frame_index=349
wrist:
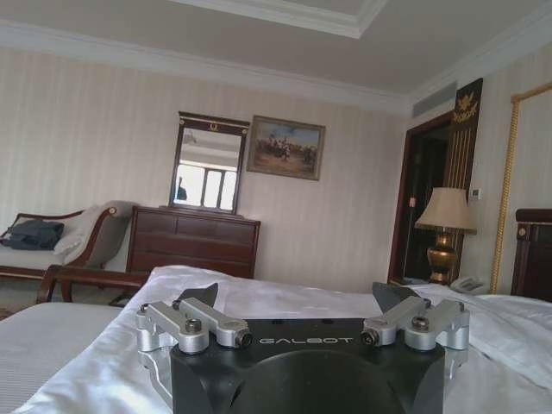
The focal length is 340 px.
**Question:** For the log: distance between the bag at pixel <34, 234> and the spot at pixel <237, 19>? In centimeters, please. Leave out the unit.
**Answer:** 247

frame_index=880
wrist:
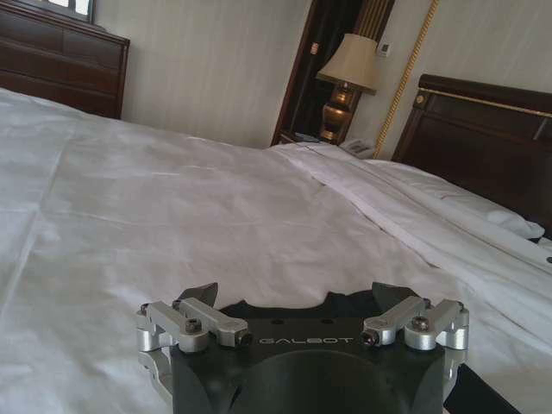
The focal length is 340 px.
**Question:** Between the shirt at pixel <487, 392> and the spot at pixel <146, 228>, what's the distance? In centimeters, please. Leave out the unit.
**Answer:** 56

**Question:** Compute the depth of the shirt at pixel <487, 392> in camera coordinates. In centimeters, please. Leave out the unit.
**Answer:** 42

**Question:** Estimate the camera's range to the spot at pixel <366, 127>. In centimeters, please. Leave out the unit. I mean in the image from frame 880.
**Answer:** 249

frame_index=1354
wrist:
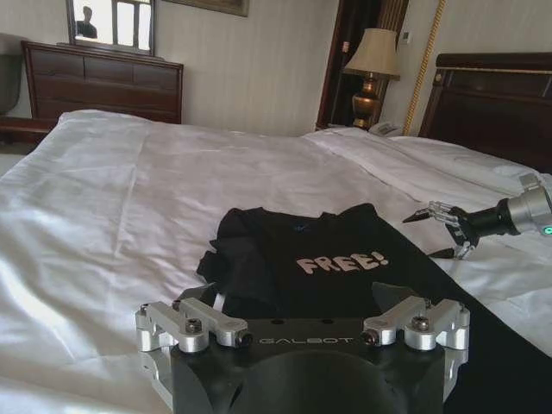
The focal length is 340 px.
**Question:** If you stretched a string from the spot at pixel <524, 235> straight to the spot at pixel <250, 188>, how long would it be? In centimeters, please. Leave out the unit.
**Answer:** 67

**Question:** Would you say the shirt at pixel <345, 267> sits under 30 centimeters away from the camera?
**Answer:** No

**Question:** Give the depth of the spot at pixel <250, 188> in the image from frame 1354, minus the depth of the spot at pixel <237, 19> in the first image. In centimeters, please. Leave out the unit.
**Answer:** -181

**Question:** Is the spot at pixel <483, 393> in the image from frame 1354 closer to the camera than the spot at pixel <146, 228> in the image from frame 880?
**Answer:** Yes

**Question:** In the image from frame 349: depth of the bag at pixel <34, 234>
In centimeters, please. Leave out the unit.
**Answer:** 287

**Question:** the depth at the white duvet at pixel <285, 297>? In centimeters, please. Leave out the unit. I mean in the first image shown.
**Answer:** 138

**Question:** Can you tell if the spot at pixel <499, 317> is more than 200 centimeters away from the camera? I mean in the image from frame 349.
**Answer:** No

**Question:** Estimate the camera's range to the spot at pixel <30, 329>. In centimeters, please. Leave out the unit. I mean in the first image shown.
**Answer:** 121

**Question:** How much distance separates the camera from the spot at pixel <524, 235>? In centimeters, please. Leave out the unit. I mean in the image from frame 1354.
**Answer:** 78

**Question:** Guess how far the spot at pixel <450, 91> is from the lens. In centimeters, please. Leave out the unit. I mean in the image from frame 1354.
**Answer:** 212

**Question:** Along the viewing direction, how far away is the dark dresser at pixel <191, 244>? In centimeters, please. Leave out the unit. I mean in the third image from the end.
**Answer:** 311

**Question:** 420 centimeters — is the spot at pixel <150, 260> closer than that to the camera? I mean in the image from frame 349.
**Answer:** Yes

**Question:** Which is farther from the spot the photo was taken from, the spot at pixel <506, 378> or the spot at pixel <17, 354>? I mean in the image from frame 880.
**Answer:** spot at pixel <506, 378>

